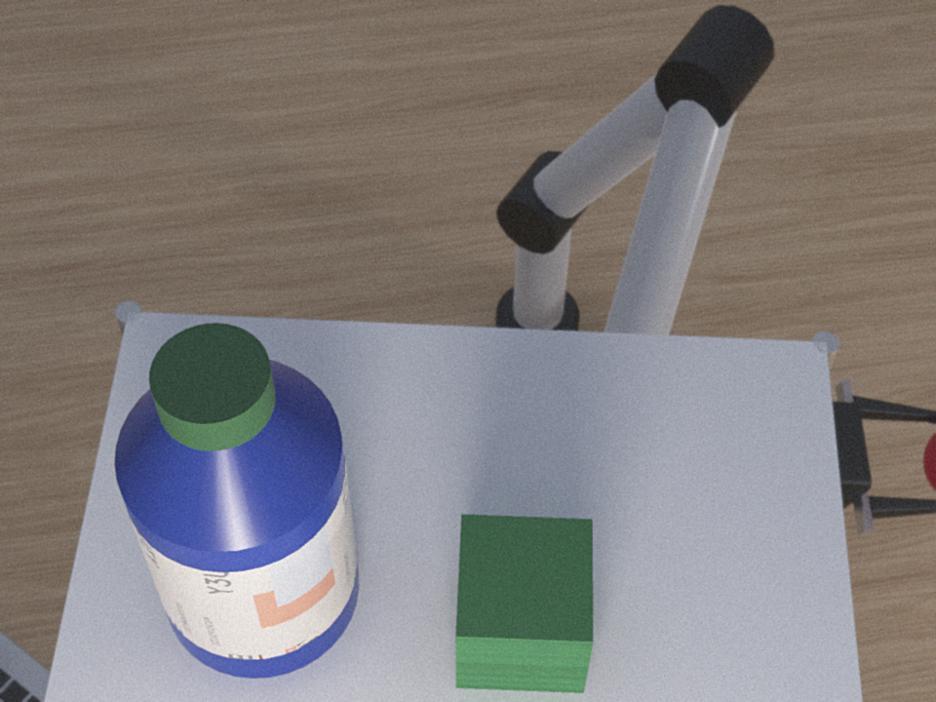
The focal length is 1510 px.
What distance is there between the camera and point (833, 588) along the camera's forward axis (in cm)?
47.8

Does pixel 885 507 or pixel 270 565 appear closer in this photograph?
pixel 270 565

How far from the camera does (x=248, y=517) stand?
0.387 meters

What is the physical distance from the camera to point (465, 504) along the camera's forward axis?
494 mm

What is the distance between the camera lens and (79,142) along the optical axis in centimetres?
138.8

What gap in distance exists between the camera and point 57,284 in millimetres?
1298

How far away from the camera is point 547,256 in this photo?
114.8 cm

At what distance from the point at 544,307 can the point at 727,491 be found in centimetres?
71.0

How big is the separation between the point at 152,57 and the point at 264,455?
113.7 cm

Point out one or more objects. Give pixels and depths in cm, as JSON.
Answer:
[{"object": "bottle", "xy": [240, 503], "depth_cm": 38.5}]

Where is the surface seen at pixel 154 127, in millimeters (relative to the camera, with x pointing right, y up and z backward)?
(-290, 207, -1399)

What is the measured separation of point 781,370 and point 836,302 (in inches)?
31.33

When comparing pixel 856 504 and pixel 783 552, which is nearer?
pixel 783 552

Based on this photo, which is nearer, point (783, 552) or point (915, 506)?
point (783, 552)

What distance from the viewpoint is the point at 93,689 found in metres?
0.458

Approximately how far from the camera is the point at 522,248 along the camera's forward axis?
115.4 centimetres

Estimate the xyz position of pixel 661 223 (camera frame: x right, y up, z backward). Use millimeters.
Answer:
(120, 79, -939)

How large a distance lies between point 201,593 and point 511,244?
3.060ft
